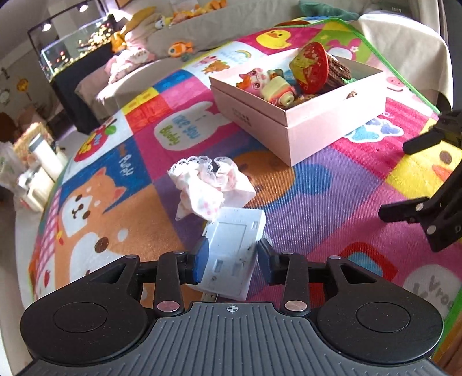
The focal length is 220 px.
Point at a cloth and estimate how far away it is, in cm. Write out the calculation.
Pixel: (207, 189)
Endpoints: (181, 192), (249, 181)
Size in the image = √((249 − 181)² + (192 − 181)²) = 69 px
Physical size ≈ 6.4 cm
Distance = focal length × physical size ÷ size in the image = 220 × 6.4 ÷ 69 = 20.4 cm
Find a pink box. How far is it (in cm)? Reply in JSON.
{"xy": [294, 133], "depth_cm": 20.1}
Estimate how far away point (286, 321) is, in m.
0.05
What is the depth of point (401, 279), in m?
0.12
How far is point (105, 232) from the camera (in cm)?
23.4
